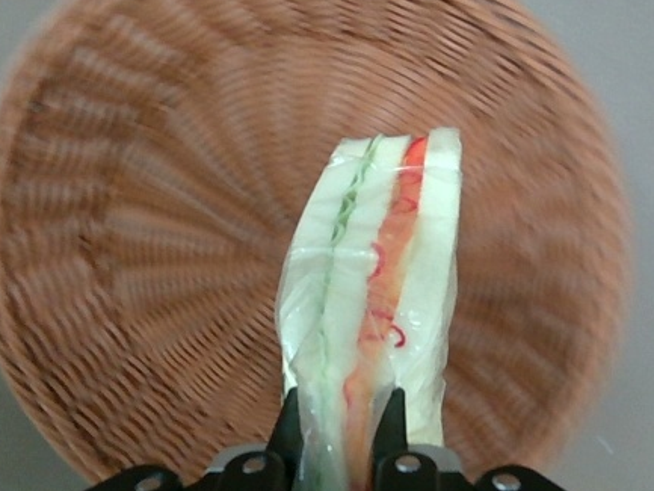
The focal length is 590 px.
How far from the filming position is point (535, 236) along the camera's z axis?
0.276 m

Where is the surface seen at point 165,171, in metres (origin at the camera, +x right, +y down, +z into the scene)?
(-0.082, -0.038, 0.309)

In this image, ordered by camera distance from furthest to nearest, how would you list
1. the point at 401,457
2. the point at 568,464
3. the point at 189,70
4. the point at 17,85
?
the point at 568,464 → the point at 189,70 → the point at 17,85 → the point at 401,457

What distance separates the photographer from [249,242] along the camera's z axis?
0.309 metres

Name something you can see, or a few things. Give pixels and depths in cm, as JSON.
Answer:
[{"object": "round wicker basket", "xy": [133, 237], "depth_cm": 31.8}, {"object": "sandwich", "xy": [372, 298], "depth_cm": 15.3}]

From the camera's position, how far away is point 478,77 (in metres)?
0.259

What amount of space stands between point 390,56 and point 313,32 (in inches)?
1.51

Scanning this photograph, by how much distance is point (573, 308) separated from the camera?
0.847 ft

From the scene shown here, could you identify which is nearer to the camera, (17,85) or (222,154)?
(17,85)

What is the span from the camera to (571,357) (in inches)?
10.09

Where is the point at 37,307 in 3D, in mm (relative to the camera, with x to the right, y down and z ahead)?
(-139, 30, 299)

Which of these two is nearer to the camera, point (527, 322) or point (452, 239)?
point (452, 239)

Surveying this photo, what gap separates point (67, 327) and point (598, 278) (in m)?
0.256

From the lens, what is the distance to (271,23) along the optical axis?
0.909ft

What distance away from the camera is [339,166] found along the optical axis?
0.190 m

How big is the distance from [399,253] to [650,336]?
0.690ft

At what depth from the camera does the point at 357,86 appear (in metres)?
0.284

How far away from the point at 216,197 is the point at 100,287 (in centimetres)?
7.8
